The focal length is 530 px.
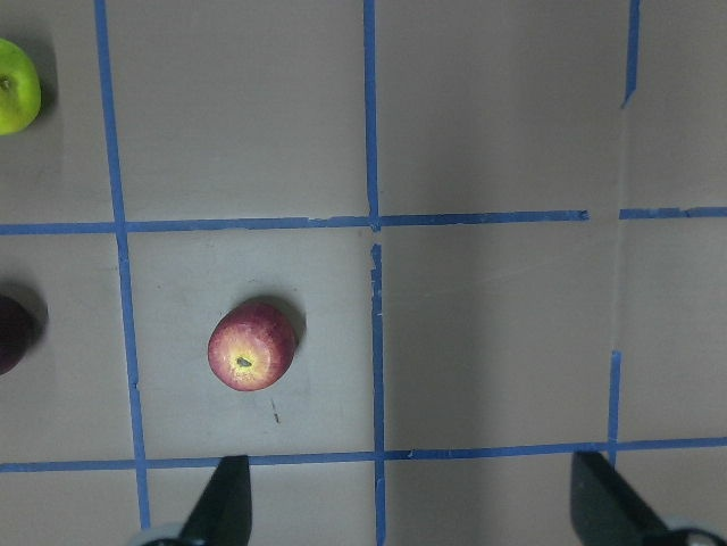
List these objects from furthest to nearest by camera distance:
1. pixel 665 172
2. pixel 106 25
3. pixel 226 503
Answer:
1. pixel 665 172
2. pixel 106 25
3. pixel 226 503

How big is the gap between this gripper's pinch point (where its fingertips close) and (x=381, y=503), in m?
0.425

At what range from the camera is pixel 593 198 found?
50.3 centimetres

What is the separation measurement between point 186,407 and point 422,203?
30.8cm

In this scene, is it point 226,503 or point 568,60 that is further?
point 568,60

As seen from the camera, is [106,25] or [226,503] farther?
[106,25]

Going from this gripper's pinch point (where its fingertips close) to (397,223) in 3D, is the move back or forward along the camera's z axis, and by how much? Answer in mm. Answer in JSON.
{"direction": "forward", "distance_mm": 342}

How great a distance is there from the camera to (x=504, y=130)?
0.491 m

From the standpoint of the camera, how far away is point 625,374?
531 mm

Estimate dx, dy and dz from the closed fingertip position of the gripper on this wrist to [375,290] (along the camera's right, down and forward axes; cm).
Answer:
(-0.4, -4.2, 35.2)

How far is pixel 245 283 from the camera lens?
50.8 cm

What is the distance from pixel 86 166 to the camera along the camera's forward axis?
1.599 feet

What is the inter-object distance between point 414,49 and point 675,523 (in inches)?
21.83

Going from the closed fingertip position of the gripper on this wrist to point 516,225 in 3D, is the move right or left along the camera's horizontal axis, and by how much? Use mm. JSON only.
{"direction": "right", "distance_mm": 131}

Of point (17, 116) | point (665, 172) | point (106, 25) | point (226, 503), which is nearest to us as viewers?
point (226, 503)

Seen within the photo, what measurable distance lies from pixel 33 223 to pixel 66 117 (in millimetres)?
104

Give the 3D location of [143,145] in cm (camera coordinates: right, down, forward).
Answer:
(-20.5, -12.0, 48.5)

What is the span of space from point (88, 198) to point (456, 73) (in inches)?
14.19

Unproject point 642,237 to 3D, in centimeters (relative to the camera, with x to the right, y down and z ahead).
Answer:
(26.7, -3.7, 51.0)

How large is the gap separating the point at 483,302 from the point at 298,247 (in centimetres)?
18.8

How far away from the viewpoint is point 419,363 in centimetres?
52.4

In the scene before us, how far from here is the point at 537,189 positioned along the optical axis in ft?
1.641

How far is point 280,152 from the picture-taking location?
49.0cm

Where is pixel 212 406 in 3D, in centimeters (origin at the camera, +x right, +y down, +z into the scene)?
(-15.3, 13.1, 52.6)

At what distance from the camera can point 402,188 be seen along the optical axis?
497 millimetres

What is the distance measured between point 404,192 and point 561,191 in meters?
0.149
